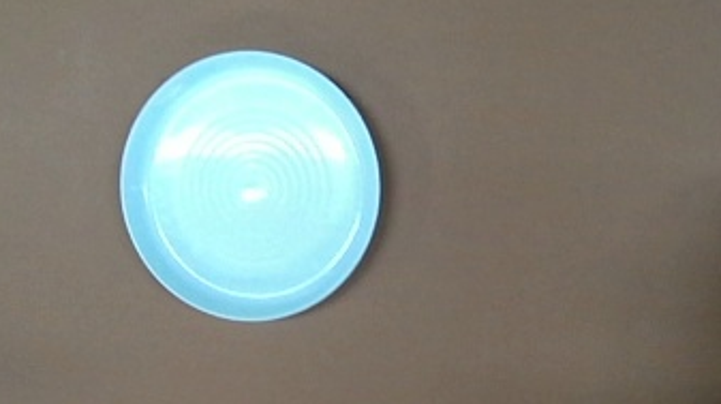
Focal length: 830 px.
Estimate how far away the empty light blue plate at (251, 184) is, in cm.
57.4
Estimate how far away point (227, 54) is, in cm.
56.3
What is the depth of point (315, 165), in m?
0.574
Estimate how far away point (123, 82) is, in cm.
59.3
